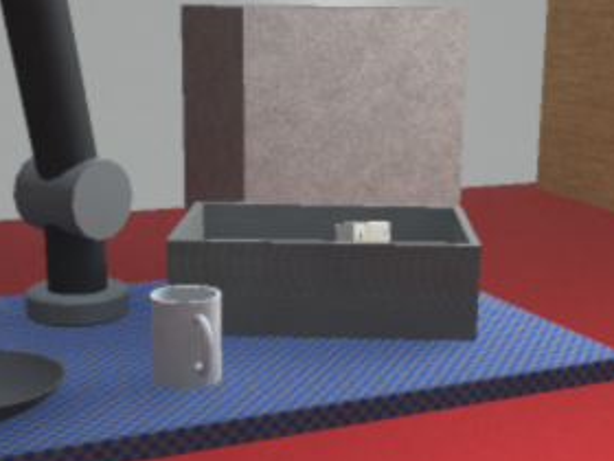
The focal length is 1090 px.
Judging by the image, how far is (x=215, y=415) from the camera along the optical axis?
108.2 centimetres

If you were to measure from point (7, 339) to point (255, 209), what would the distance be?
0.408 m

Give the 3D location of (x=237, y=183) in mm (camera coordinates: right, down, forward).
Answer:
(-178, -120, 2820)

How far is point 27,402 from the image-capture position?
1033 millimetres

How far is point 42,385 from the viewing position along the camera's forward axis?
1.124m

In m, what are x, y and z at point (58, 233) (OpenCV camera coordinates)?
(-0.313, 0.005, 1.375)

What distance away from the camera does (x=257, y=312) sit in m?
1.334

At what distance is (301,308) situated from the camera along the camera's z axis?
1.331m

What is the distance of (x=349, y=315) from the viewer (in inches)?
52.36

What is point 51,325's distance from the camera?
1.376 m

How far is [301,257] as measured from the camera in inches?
51.87

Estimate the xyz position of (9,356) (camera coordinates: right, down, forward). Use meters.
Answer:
(-0.319, 0.136, 1.170)

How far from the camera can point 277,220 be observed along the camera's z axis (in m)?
1.564

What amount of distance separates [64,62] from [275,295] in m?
0.375
